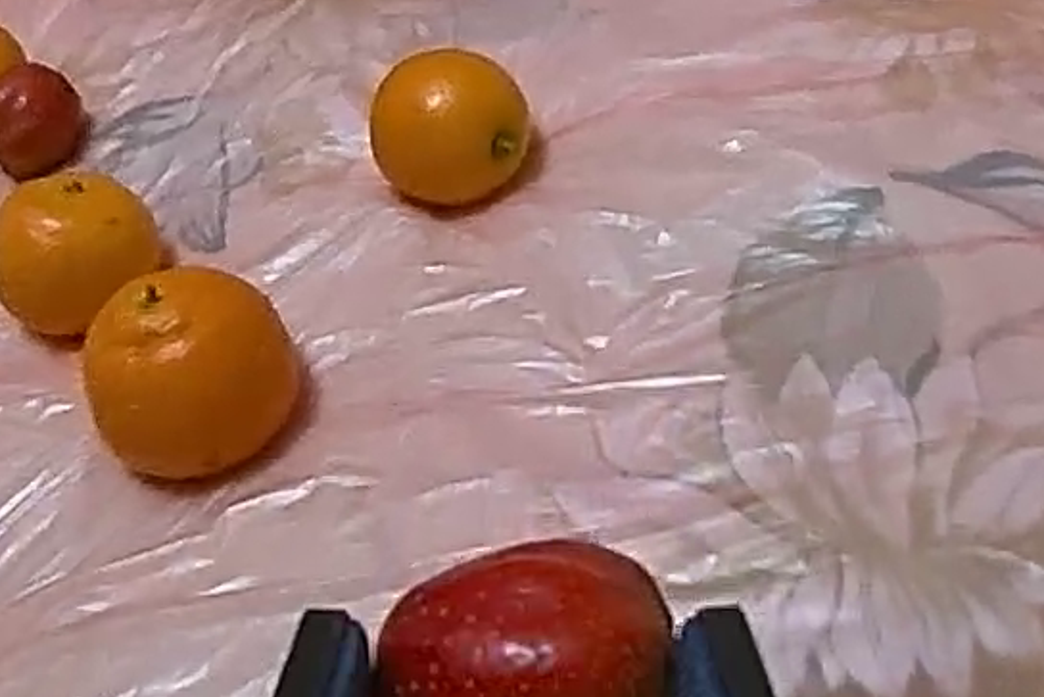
the small orange seen at (194, 375) width (centimeters) = 4.3
nearest pick (the red round fruit seen at (526, 671), the red apple seen at (35, 116)) = red round fruit
